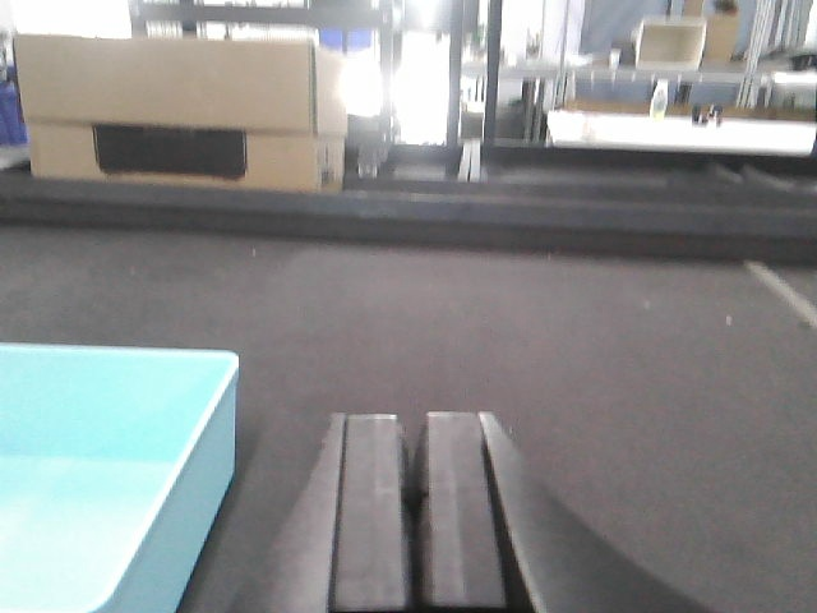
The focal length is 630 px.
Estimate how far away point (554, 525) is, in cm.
8.3
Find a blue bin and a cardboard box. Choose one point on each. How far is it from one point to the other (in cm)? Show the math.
Blue bin: at (118, 437), depth ≈ 51.8 cm
Cardboard box: at (188, 111), depth ≈ 97.9 cm
Gap across the image ≈ 40.7 cm
Depth gap = 97.9 - 51.8 = 46.1 cm
Straight-line distance = √(gap across the image² + depth gap²) = √(40.7² + 46.1²) = 61.5 cm
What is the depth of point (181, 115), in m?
0.983
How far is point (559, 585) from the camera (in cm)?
6.9
